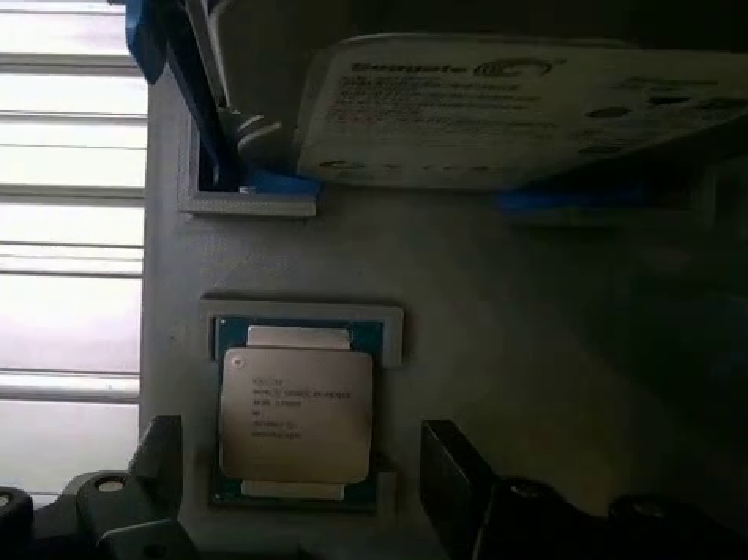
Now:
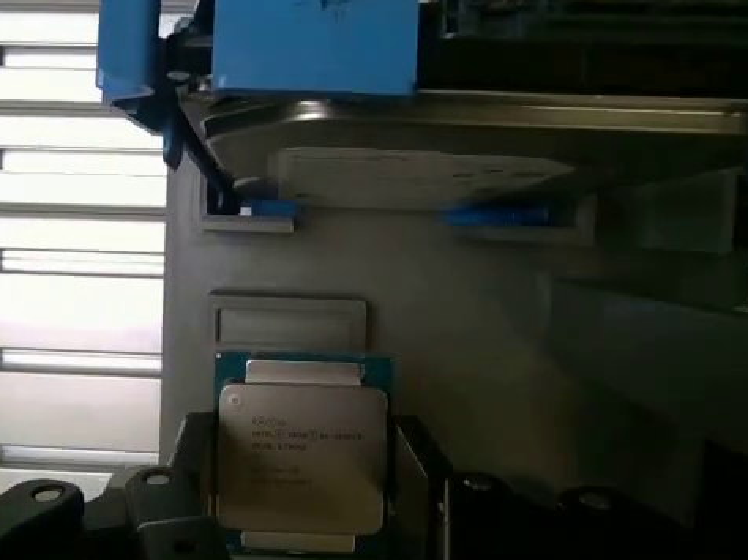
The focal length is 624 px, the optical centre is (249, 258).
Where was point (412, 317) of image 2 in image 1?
[458, 327]
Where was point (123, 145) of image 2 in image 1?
[91, 110]
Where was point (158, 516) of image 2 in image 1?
on the gripper
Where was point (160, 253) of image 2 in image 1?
[137, 246]
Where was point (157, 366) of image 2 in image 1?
[133, 387]
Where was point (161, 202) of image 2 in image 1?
[140, 181]
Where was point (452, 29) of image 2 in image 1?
moved
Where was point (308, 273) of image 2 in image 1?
[327, 271]
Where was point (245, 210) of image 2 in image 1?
[248, 191]
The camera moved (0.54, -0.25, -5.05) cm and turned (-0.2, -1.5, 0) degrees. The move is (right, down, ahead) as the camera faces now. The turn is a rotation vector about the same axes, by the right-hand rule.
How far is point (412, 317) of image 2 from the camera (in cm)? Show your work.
Same point in image 1: (458, 327)
Lens distortion: small
Without the rotation = (458, 327) rotated by (0.2, 1.5, 0) degrees = (476, 325)
Parallax in x = 476 - 412 = 64 px
Pixels from centre = 476 - 249 = 227 px
Depth = (focal length * move right - pixels from centre * move ahead) / parallax = (624 * 0.54 - 227 * (-5.05)) / 64 = (336.96 - (-1146.35)) / 64 = 1483.31 / 64 = 23.2 cm
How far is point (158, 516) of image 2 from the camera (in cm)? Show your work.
Same point in image 1: it moves with the camera, so can't triangulate
Depth ≈ 9.1 cm
